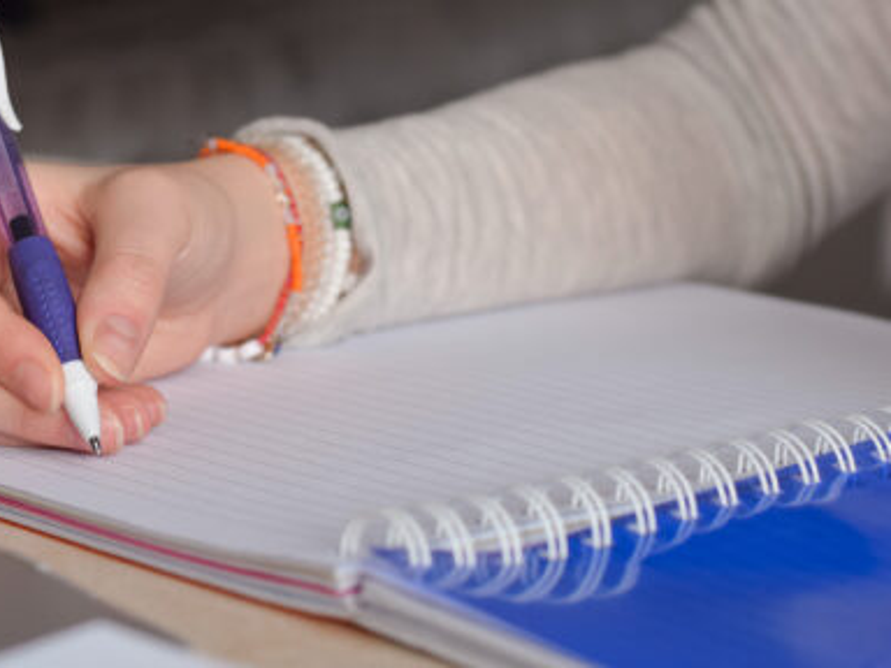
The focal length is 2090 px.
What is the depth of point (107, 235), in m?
0.468
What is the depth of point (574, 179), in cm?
62.0
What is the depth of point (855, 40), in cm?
67.8
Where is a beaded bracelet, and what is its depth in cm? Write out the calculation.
Pixel: (293, 256)
Edge pixels: (263, 358), (265, 151)
Span in the image = √((265 − 263)² + (358 − 151)²) = 207 px
Actual span ≈ 5.3 cm
Depth = focal length × actual span / span in the image = 2090 × 5.3 / 207 = 53.5 cm
